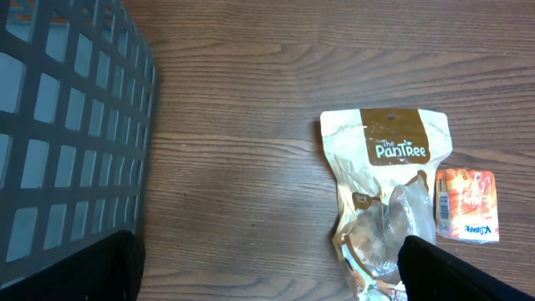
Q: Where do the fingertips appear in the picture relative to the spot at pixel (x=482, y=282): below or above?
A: In the picture, the fingertips are above the spot at pixel (x=482, y=282).
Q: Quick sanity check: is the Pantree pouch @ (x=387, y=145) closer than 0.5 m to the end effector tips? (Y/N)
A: Y
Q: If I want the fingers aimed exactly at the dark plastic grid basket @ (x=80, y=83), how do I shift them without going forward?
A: Shift 0.123 m left and 0.035 m up.
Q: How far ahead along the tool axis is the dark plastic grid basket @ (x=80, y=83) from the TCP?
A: Still 0.107 m.
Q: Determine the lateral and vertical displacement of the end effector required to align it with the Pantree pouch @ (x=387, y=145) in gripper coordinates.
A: Move the gripper 0.124 m right and 0.046 m down.
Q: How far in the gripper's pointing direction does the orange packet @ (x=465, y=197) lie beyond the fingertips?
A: Approximately 0.169 m.
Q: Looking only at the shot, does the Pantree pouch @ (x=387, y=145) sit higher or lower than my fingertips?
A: In the shot, the Pantree pouch @ (x=387, y=145) appears higher than the fingertips.
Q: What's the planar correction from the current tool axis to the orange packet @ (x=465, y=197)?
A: The alignment correction needed for the orange packet @ (x=465, y=197) in the end effector's frame is 0.213 m right and 0.101 m down.
